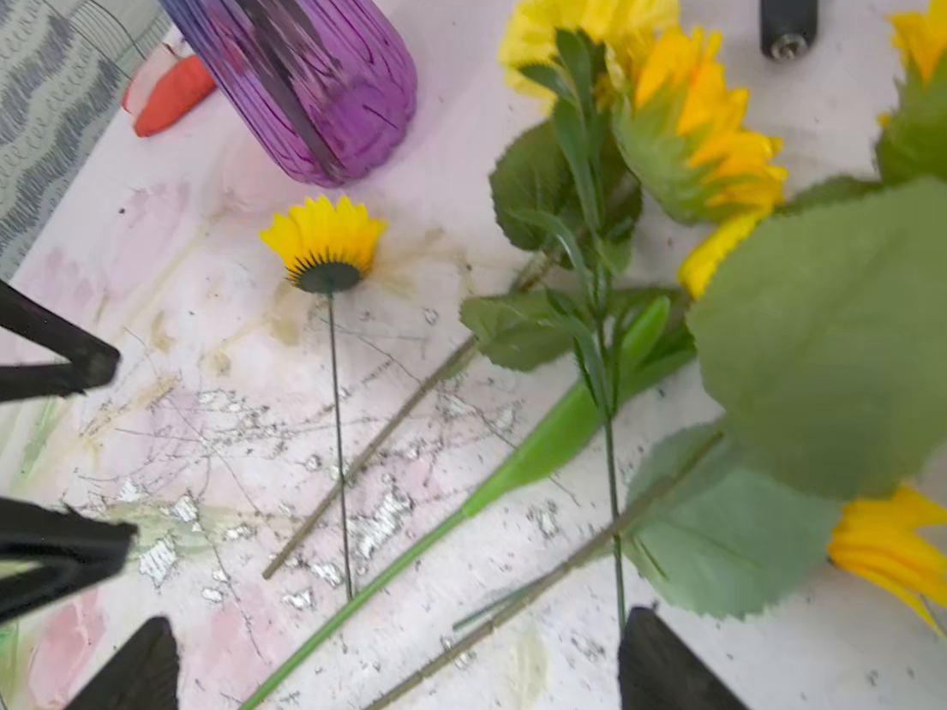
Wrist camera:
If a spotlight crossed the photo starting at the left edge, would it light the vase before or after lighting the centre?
before
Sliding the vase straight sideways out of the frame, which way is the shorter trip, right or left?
left
